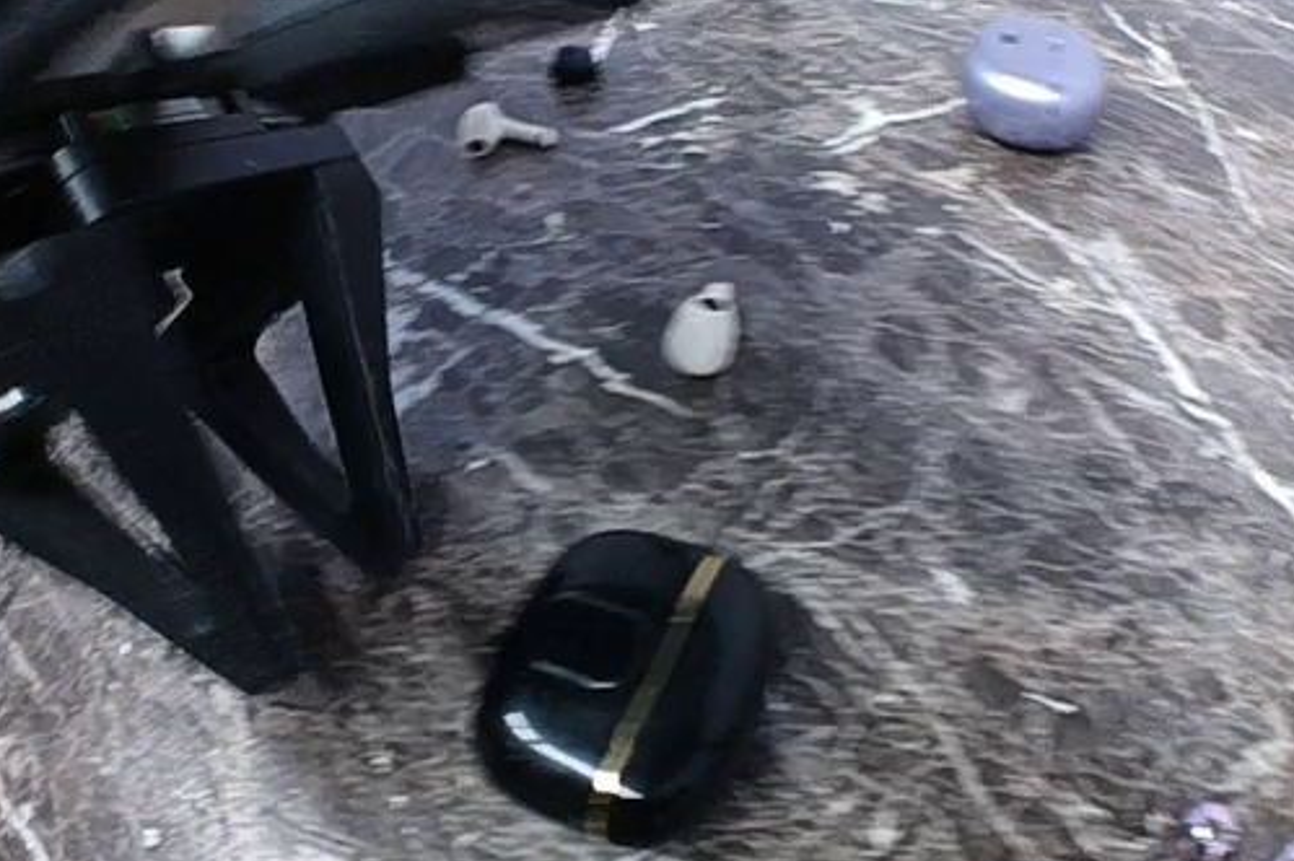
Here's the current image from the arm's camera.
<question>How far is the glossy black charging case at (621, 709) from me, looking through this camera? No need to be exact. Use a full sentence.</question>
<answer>In this image, the depth of the glossy black charging case at (621, 709) is roughly 5 in.</answer>
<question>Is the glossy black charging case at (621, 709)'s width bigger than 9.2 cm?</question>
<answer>no</answer>
